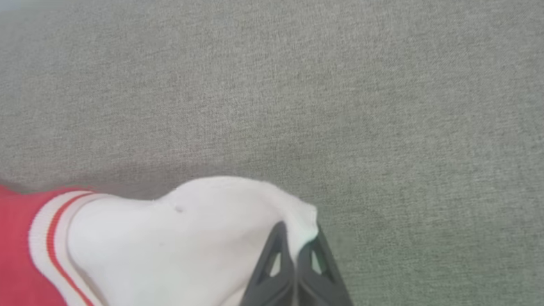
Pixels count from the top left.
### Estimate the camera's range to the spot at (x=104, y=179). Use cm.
21 cm from the camera.

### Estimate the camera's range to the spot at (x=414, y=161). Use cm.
17 cm from the camera.

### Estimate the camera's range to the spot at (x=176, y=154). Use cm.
20 cm from the camera.

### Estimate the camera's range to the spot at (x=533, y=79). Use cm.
17 cm from the camera.

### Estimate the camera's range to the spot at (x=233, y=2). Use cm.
24 cm from the camera.

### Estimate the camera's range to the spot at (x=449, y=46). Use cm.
18 cm from the camera.

